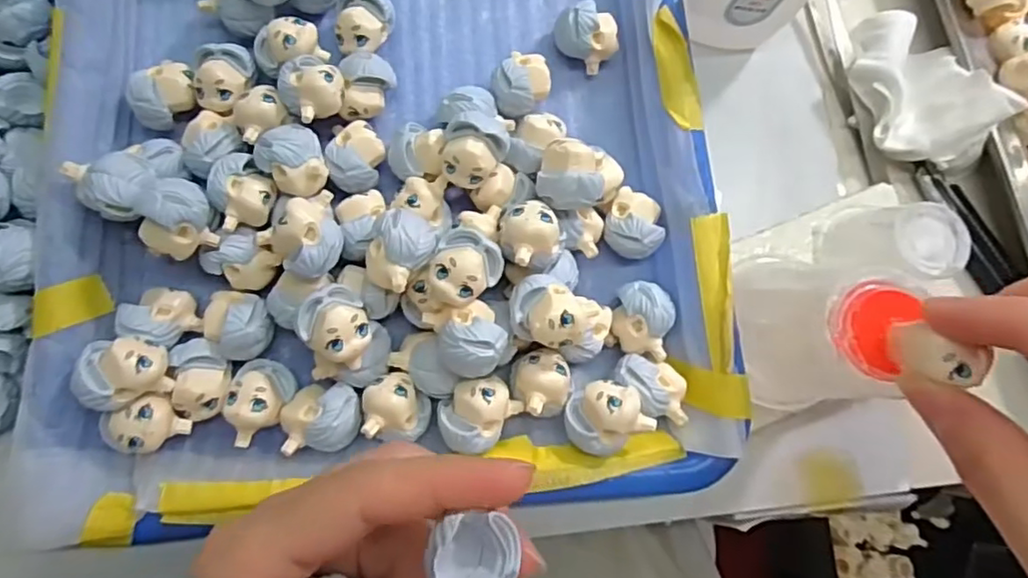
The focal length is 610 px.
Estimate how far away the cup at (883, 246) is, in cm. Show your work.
Opposite edges: (816, 236), (969, 259)
Actual size ≈ 6.0 cm
Size in pixels = sqrt((969 - 816)^2 + (259 - 236)^2) = 155 px
Distance = focal length * actual size / size in pixels = 610 * 6.0 / 155 = 23.6 cm
